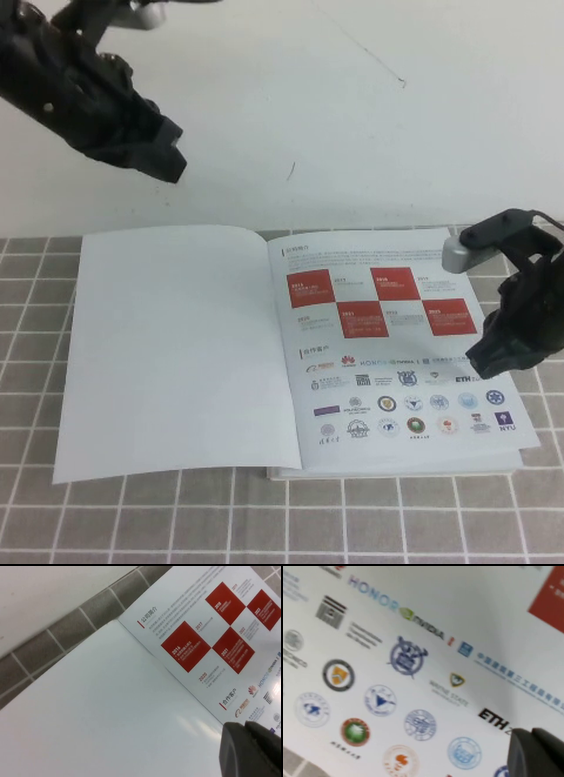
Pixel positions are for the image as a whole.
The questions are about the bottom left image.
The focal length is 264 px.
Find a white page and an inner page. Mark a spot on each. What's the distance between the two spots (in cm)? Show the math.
White page: at (97, 711), depth: about 30.2 cm
Inner page: at (211, 641), depth: about 38.3 cm
Offset in the image plane: about 17.6 cm
Depth offset = 38.3 - 30.2 = 8.1 cm
Straight-line distance = sqrt(offset in the image plane^2 + depth offset^2) = sqrt(17.6^2 + 8.1^2) = 19.4 cm
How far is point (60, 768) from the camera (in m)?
0.279
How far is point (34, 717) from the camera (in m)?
0.280
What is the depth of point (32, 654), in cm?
34.7
